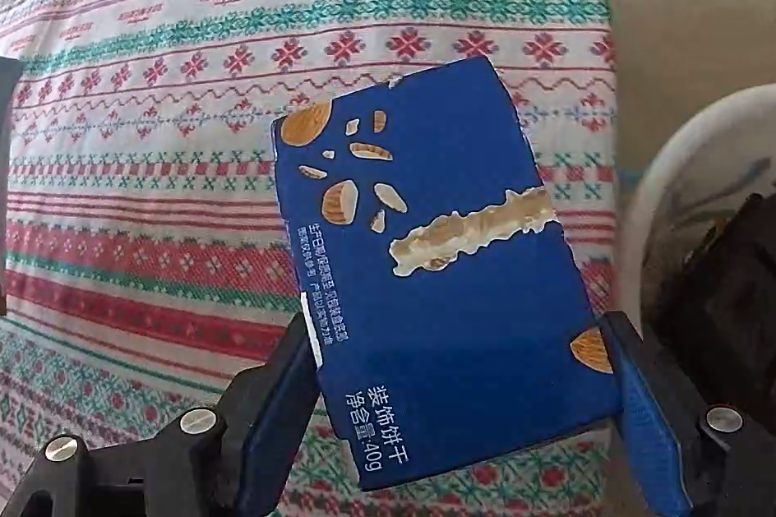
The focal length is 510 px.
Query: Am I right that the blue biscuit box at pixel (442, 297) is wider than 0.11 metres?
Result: No
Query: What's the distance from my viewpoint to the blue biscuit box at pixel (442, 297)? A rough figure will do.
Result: 0.10 metres
